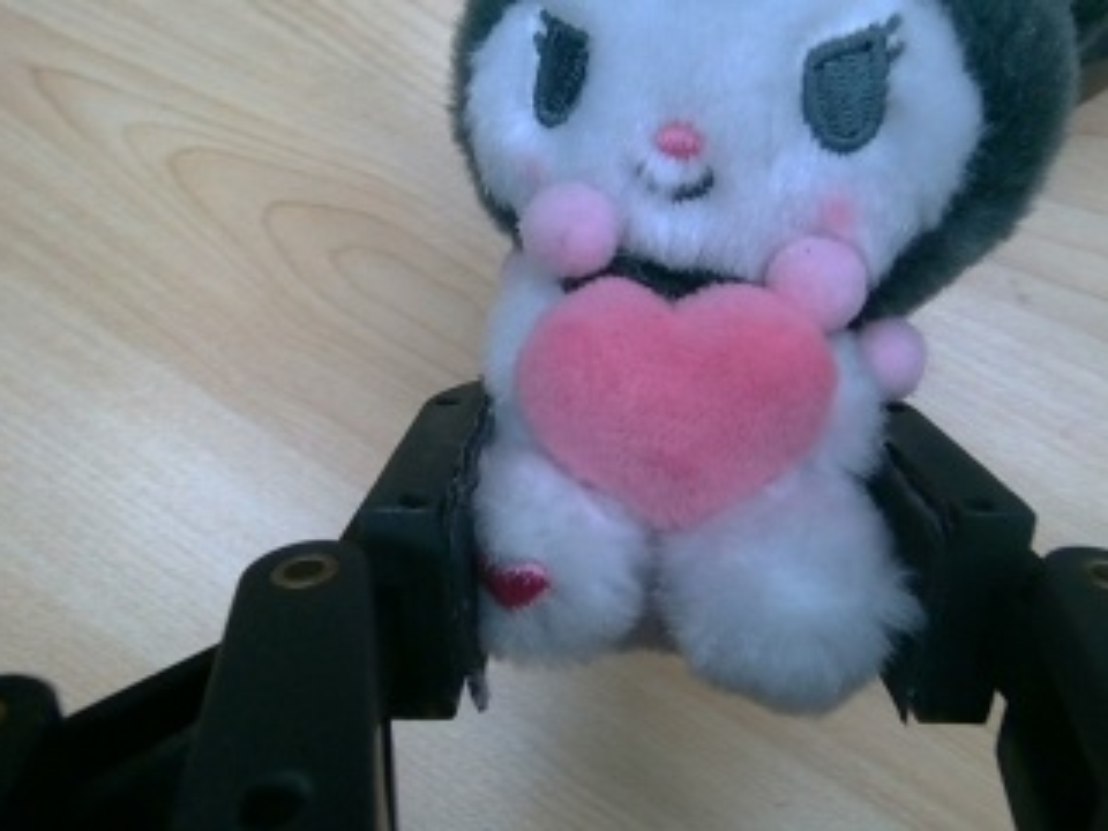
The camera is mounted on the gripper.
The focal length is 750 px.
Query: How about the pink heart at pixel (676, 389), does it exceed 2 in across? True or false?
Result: false
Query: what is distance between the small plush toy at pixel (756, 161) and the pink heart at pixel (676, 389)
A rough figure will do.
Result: about 1 in
